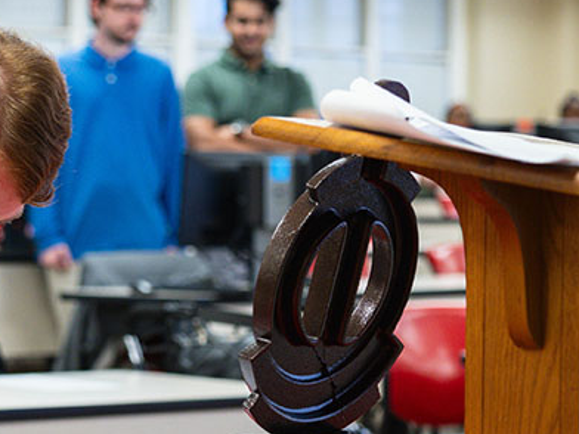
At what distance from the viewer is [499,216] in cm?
159

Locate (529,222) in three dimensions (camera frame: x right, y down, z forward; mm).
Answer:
(213, 5, 1607)

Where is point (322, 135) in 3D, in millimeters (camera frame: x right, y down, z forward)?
(29, -72, 1561)

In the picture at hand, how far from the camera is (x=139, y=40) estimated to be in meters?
12.9

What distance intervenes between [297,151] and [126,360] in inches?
62.5

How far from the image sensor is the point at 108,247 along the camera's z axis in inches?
249

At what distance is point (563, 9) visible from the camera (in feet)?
52.9

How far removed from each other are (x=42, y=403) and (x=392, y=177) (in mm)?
1791

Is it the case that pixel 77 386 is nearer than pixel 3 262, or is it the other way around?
pixel 77 386

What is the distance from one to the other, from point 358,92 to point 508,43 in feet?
47.5

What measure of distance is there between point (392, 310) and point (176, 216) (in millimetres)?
4321

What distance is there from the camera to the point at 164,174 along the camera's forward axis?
251 inches

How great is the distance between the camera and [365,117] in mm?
1531

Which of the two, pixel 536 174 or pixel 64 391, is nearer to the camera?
pixel 536 174

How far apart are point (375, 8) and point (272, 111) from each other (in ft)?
25.5

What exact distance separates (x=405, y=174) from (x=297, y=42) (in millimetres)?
12571

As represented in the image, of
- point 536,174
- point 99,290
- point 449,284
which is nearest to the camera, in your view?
point 536,174

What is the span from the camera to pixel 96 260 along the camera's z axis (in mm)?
5478

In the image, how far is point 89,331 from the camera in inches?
214

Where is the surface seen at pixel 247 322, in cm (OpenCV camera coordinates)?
(-12, 30, 505)

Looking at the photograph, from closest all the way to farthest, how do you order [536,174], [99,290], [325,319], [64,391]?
1. [536,174]
2. [325,319]
3. [64,391]
4. [99,290]

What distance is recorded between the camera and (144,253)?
5.64 metres

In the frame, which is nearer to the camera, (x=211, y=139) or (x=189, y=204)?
(x=189, y=204)
